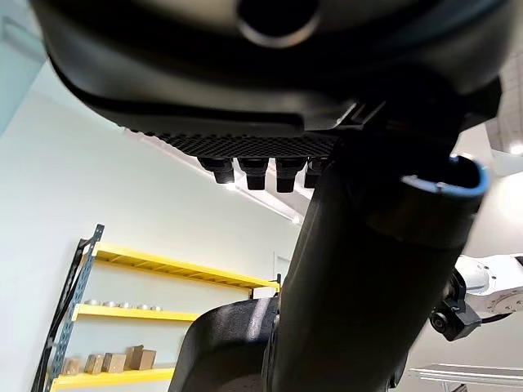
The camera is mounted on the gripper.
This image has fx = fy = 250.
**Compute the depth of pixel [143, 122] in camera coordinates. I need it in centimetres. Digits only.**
6.6

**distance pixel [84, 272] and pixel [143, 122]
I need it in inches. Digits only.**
66.8

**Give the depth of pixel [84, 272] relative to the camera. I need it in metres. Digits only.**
1.378

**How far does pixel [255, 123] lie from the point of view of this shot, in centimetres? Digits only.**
6.1

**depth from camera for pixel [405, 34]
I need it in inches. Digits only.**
1.7

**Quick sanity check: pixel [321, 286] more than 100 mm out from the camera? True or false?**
false

